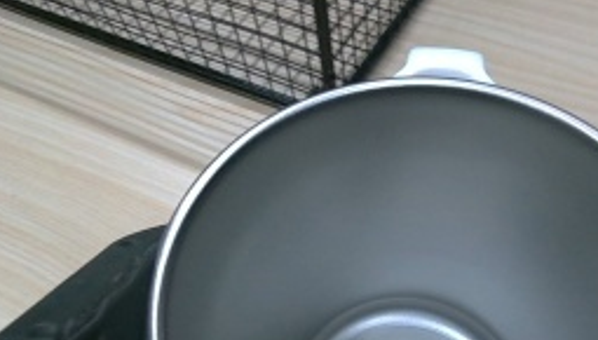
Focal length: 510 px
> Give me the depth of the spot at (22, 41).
Approx. 13.3 inches.
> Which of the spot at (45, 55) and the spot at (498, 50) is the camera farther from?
The spot at (45, 55).
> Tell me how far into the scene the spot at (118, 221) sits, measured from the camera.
Approx. 9.6 inches.
